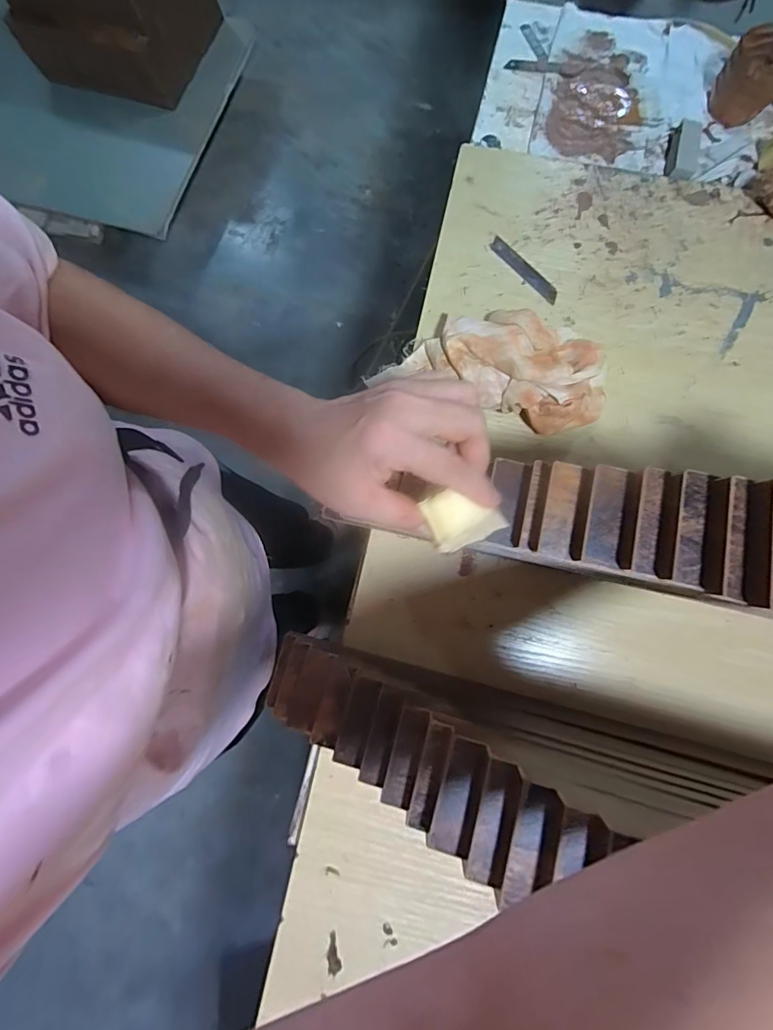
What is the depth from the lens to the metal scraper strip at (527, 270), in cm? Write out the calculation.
Edges: (491, 240), (556, 300)
Physical size parallel to the image plane ≈ 9.7 cm
Apparent size = √((556 - 491)² + (300 - 240)²) = 88 px
Focal length ≈ 450 px
Depth = focal length · physical size / apparent size = 450 · 9.7 / 88 = 49.6 cm
